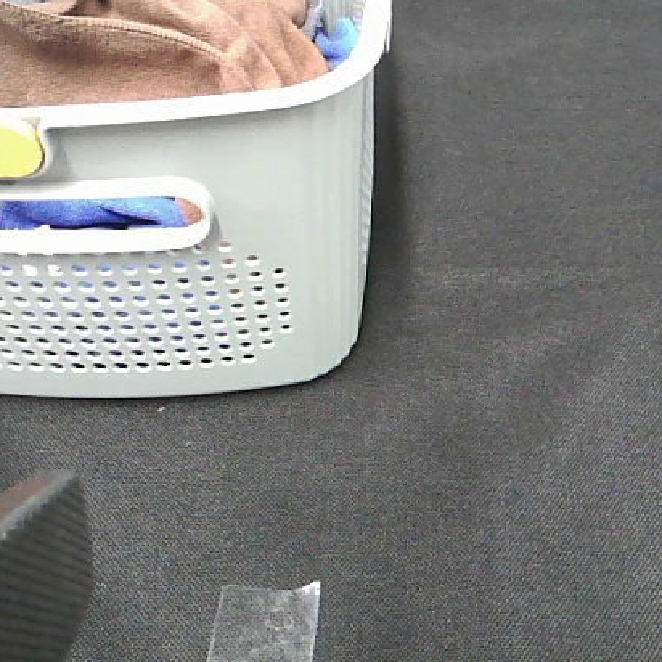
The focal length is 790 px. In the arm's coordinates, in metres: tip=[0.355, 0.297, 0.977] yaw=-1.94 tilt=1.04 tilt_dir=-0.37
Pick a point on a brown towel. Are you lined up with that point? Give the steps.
Brown towel: at (129, 32)
Spot straight below the gripper: below the image
Error right in the image: about -0.140 m
Error up in the image: about 0.330 m
Image right, in the arm's axes = (cos(yaw), sin(yaw)) = (cos(-1.94), sin(-1.94)) = (-0.361, -0.933)
Image up, in the arm's axes = (-sin(yaw), cos(yaw)) = (0.933, -0.361)
Move = error right * image right + error up * image up = -0.140 * (-0.361, -0.933) + 0.330 * (0.933, -0.361) = (0.358, 0.011) m
Goal = tip + move = (0.355, 0.297) + (0.358, 0.011) = (0.713, 0.308) m
Distance to move = sqrt(0.358^2 + 0.011^2) = 0.358 m
Lined up (within 0.02 m)? 0.358 >= 0.02, so no
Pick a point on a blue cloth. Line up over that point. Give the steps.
Blue cloth: at (105, 212)
Spot straight below the gripper: below the image
Error right in the image: about -0.142 m
Error up in the image: about 0.234 m
Image right, in the arm's axes = (cos(yaw), sin(yaw)) = (cos(-1.94), sin(-1.94)) = (-0.361, -0.933)
Image up, in the arm's axes = (-sin(yaw), cos(yaw)) = (0.933, -0.361)
Move = error right * image right + error up * image up = -0.142 * (-0.361, -0.933) + 0.234 * (0.933, -0.361) = (0.270, 0.048) m
Goal = tip + move = (0.355, 0.297) + (0.270, 0.048) = (0.625, 0.345) m
Distance to move = sqrt(0.270^2 + 0.048^2) = 0.274 m
Already lined up (within 0.02 m)? 0.274 >= 0.02, so no
